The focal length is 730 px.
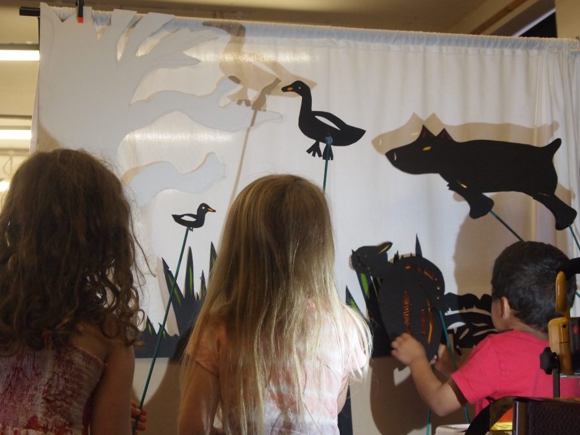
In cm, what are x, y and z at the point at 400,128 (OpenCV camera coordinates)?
(37, -30, 248)

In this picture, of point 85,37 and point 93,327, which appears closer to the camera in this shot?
point 93,327

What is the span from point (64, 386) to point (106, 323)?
4.9 inches

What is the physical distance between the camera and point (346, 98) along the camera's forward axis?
96.6 inches

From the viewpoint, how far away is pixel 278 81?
2401 millimetres

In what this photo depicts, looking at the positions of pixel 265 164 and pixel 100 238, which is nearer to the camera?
pixel 100 238

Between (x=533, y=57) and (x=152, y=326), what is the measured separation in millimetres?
1612

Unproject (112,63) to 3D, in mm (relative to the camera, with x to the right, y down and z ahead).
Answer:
(-542, -471, 2240)

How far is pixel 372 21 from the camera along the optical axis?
3.80 meters

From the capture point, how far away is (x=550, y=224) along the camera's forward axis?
2503 mm

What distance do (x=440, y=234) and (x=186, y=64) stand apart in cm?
99

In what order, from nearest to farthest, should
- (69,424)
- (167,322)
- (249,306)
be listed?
(69,424) < (249,306) < (167,322)

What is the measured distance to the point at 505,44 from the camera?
8.49ft

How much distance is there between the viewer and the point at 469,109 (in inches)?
100

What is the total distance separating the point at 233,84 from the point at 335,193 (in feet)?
1.58

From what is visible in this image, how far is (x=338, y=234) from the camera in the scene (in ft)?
7.74

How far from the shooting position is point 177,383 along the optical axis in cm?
219

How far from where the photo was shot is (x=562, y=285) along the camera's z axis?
1.04m

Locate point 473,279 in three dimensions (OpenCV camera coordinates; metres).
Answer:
(0.61, 0.21, 2.43)

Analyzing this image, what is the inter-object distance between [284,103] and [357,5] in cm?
143

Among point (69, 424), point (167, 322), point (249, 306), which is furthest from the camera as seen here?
point (167, 322)

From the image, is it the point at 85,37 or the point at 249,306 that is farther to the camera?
the point at 85,37

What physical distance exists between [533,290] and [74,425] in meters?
1.27
